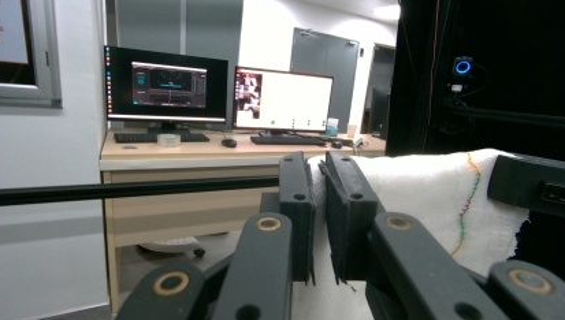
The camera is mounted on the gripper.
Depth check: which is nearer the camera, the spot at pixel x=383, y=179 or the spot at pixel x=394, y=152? The spot at pixel x=383, y=179
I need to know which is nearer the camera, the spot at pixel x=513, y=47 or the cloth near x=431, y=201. The cloth near x=431, y=201
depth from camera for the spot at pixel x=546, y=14 44.0in
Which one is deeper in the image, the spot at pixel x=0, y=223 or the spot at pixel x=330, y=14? The spot at pixel x=330, y=14
